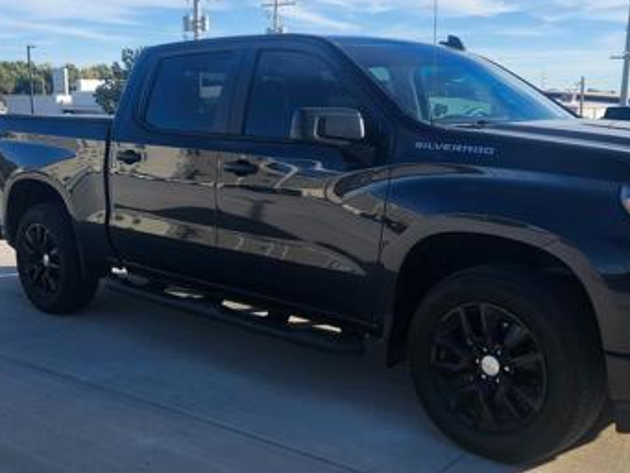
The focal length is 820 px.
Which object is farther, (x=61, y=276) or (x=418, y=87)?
(x=61, y=276)

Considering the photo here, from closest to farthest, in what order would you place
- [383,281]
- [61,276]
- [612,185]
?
[612,185], [383,281], [61,276]

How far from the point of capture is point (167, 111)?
5343mm

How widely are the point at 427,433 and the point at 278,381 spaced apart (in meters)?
1.07

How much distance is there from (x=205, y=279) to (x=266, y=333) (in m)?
0.75

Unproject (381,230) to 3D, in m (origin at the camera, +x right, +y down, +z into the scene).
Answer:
(0.32, -0.03, 4.04)

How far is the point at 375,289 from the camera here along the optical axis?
4120mm

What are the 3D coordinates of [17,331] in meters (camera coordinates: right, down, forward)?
(-2.14, 0.68, 5.83)

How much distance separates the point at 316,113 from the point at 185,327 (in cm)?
255

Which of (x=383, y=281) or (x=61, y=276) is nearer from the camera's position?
(x=383, y=281)

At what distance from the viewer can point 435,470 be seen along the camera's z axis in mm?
3697

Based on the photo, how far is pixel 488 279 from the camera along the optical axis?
143 inches

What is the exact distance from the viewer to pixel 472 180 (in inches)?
146

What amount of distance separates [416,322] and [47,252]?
134 inches

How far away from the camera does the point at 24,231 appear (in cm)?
634

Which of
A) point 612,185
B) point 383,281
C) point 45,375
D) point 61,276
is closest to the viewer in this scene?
point 612,185

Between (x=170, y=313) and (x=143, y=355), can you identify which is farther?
(x=170, y=313)

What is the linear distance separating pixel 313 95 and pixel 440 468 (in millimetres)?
2048

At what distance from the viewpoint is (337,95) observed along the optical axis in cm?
436

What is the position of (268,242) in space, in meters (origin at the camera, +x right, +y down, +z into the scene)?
(-0.26, 0.04, 4.59)

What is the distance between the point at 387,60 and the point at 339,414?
1.94 metres

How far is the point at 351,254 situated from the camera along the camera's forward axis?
4.20m

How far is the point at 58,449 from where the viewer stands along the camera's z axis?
3832 mm
